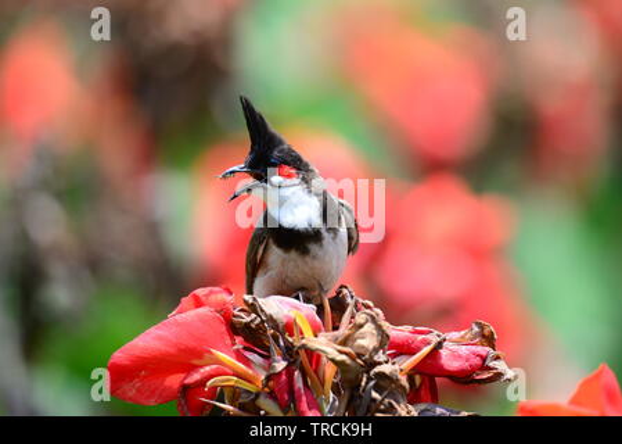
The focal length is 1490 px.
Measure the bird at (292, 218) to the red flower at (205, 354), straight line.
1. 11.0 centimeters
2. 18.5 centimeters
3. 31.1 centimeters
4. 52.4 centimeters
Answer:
3.
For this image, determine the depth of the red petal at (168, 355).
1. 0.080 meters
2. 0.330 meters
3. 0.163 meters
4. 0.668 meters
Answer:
4.
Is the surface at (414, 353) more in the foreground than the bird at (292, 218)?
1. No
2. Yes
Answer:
2.
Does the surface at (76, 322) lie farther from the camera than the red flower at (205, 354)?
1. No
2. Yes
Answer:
2.
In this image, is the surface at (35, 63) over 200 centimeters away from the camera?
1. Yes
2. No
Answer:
2.
